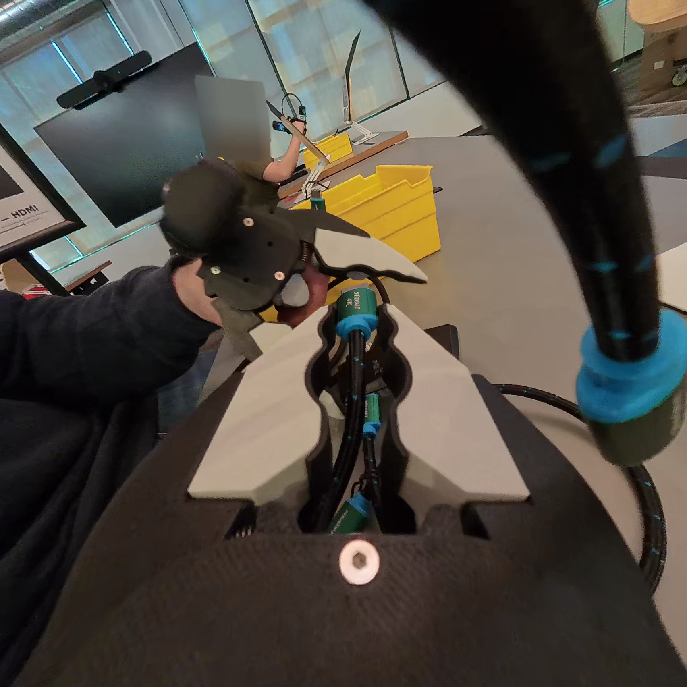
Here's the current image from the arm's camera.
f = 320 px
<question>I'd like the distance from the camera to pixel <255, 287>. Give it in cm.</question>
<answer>22.9cm</answer>
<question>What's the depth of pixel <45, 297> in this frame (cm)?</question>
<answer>34.9cm</answer>
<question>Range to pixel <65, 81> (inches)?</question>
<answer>152.5in</answer>
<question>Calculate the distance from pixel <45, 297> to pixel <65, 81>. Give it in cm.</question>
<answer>542.7cm</answer>
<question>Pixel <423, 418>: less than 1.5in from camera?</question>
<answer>no</answer>
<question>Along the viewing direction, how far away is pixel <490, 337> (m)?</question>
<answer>0.260m</answer>
